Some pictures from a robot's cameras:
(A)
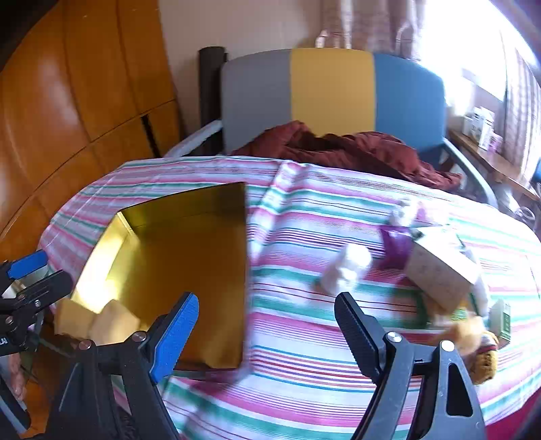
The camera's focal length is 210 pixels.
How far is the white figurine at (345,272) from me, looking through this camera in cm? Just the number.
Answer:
22.0
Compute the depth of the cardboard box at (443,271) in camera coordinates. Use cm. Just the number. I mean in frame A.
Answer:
17.2
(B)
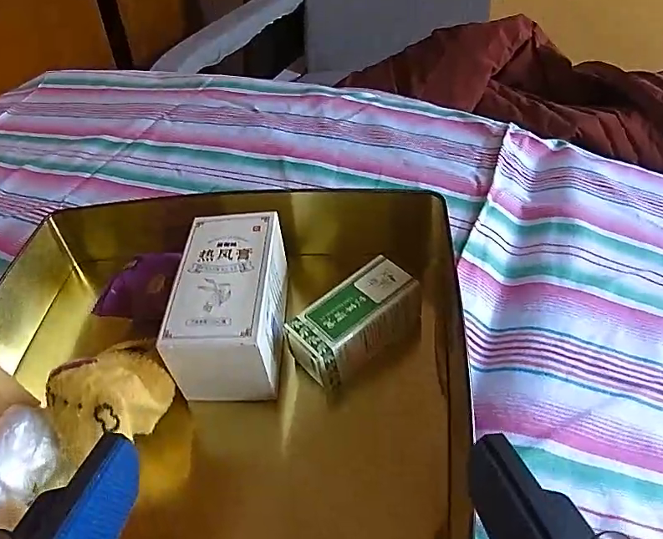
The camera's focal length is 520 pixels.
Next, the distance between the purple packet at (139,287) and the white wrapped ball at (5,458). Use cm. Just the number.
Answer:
13.2
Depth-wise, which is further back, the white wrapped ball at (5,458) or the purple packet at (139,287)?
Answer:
purple packet
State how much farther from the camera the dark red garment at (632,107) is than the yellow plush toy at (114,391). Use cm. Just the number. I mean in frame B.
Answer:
25.3
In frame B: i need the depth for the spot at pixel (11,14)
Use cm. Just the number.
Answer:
81.6
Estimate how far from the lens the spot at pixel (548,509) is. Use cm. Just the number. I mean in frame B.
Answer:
8.0
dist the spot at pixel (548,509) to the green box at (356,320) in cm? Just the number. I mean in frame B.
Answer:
18.2
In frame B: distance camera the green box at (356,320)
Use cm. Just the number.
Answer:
25.9
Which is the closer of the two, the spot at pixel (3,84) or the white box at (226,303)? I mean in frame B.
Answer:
white box at (226,303)
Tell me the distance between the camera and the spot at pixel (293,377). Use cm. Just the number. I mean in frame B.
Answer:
27.5
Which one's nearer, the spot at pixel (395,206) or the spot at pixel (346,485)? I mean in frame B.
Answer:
spot at pixel (346,485)
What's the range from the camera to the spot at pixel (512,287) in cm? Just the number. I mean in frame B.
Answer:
31.9
